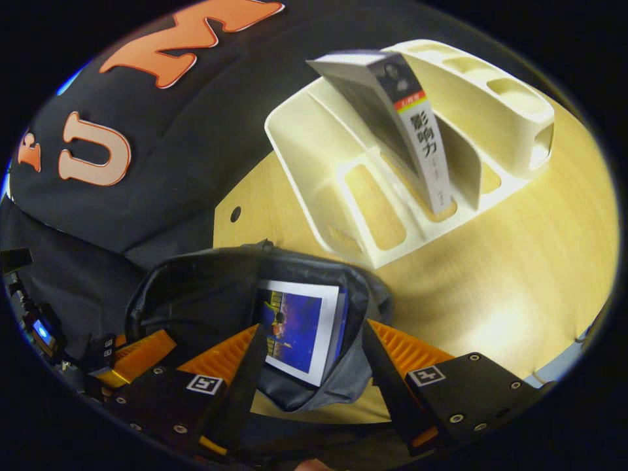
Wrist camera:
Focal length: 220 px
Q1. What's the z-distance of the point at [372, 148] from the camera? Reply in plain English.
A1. Around 331 mm.

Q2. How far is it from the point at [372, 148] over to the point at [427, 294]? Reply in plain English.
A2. The distance is about 279 mm.

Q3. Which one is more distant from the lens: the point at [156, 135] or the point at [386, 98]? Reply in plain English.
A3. It's the point at [156, 135].

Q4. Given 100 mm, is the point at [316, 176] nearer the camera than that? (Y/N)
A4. N

